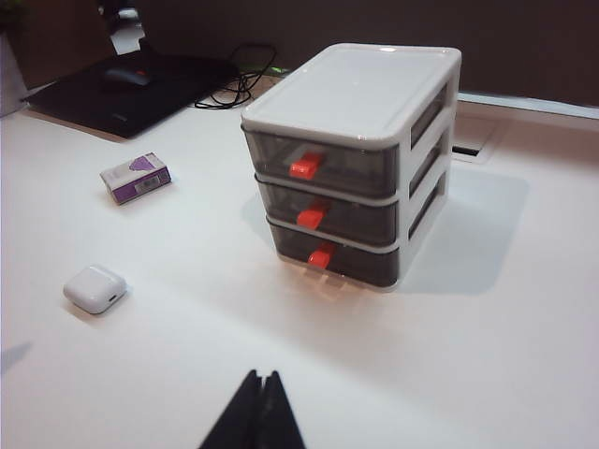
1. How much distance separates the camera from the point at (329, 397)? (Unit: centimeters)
about 31.4 centimeters
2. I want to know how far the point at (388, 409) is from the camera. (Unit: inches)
about 11.9 inches
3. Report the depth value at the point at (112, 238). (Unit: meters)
about 0.502 meters
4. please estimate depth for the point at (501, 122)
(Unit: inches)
about 22.9 inches
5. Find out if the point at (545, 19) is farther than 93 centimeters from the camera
no
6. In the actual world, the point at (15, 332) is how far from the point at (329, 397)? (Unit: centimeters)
about 31.0 centimeters
